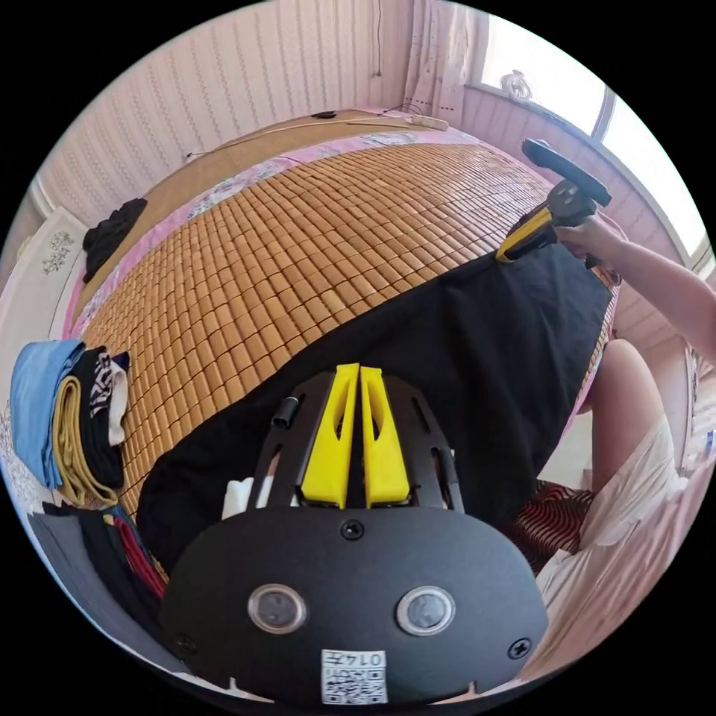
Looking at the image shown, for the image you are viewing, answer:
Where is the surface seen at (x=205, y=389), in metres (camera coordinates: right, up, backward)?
(-0.213, -0.034, -0.242)

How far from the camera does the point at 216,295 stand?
0.287m

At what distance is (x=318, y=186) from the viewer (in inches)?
15.03

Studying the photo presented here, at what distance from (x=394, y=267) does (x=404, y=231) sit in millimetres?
98

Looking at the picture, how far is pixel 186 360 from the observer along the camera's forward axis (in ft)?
0.836

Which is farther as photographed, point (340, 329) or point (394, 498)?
point (340, 329)

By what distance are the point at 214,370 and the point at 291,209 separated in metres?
0.357

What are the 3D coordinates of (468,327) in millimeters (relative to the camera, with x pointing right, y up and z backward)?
(138, 49, -245)

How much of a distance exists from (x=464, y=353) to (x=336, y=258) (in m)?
0.237

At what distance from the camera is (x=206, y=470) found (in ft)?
0.584

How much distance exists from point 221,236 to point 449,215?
1.588 ft

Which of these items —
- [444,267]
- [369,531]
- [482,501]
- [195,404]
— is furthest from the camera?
[444,267]

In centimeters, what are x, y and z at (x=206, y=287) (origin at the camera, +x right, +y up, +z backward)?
(-26.8, 13.6, -29.4)

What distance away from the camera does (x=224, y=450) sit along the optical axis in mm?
186

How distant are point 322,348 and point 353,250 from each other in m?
0.194

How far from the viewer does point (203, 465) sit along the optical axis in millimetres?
178

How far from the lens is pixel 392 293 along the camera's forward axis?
287mm

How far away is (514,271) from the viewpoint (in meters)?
0.281

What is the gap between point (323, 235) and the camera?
0.330 meters

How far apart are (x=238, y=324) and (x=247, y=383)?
93 millimetres

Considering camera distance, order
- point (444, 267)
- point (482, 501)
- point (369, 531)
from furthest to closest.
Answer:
point (444, 267) → point (482, 501) → point (369, 531)

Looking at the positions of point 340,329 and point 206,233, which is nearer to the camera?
point 340,329

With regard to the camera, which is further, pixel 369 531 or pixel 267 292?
pixel 267 292
